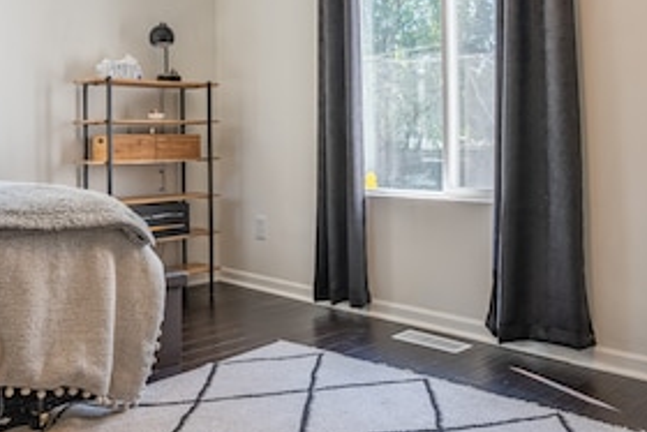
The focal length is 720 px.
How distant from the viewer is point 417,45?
3.51 meters

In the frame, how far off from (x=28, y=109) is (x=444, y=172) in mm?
2196

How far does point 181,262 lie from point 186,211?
1.22ft

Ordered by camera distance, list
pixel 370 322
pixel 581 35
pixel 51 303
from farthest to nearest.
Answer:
pixel 370 322, pixel 581 35, pixel 51 303

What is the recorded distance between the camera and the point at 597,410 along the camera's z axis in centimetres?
253

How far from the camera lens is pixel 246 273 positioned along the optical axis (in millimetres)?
4449

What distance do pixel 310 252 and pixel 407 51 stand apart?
1235 millimetres

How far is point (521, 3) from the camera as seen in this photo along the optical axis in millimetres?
2941

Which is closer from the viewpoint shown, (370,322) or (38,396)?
(38,396)

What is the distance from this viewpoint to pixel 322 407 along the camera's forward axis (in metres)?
2.47

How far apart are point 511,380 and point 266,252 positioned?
188 centimetres

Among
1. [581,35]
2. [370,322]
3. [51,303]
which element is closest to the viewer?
[51,303]

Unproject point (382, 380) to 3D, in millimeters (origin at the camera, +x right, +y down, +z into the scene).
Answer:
(207, 591, 2750)

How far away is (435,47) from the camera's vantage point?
3.43 meters

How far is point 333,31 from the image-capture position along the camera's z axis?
3642mm

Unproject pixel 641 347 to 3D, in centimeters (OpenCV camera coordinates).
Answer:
(118, 48, 289)

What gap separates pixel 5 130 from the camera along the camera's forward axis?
3.67 metres

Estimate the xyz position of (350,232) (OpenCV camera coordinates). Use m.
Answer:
(0.12, 0.07, 3.67)

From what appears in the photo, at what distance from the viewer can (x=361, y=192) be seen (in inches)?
144

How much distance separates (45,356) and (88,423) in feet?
0.97

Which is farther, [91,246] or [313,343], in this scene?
[313,343]

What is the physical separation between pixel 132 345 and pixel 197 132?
2437 millimetres

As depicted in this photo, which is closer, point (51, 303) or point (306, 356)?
point (51, 303)
